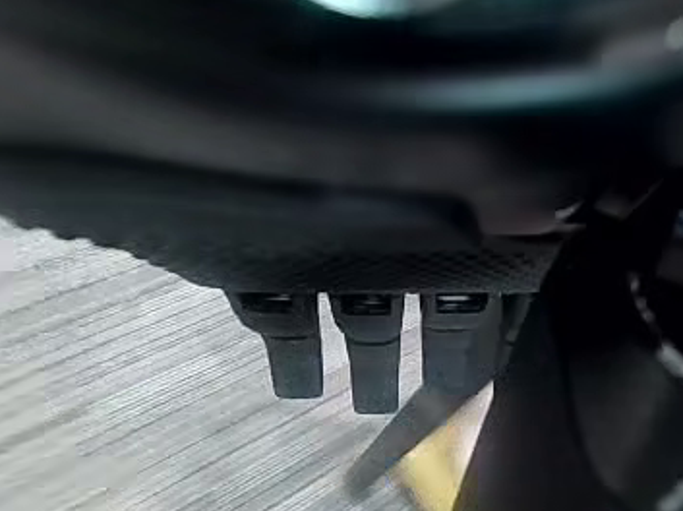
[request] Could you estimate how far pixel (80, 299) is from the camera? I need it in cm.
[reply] Roughly 57.1 centimetres.
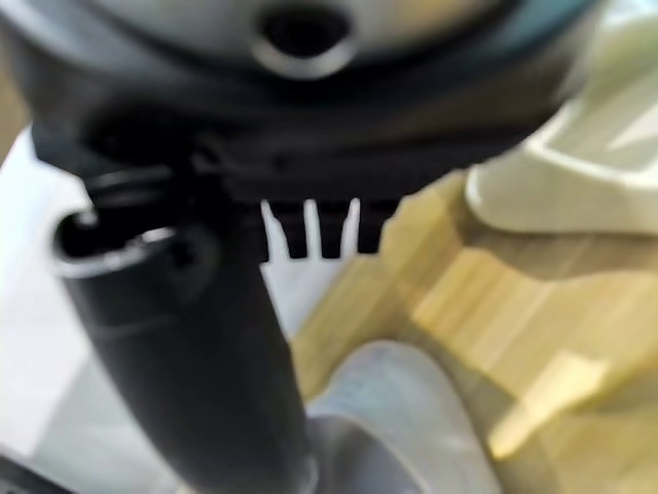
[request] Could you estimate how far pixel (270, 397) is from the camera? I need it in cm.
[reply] Roughly 8.1 centimetres.
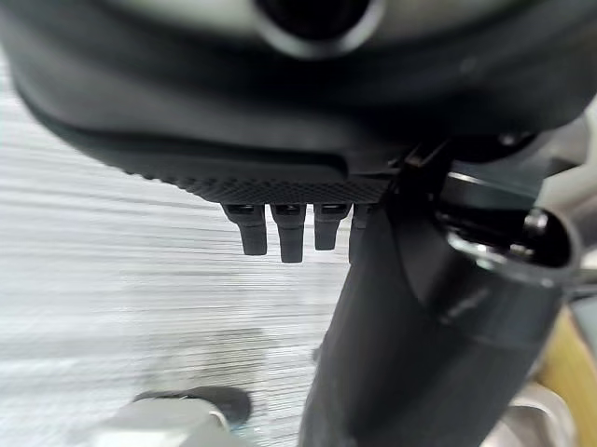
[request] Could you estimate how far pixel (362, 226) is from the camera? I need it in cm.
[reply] Roughly 11.9 centimetres.
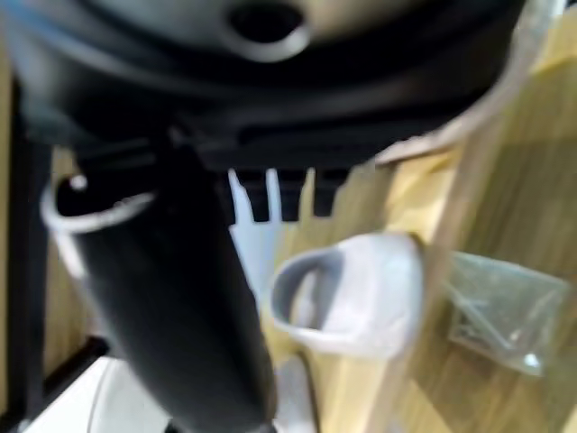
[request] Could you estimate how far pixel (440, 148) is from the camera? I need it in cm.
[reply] Roughly 16.4 centimetres.
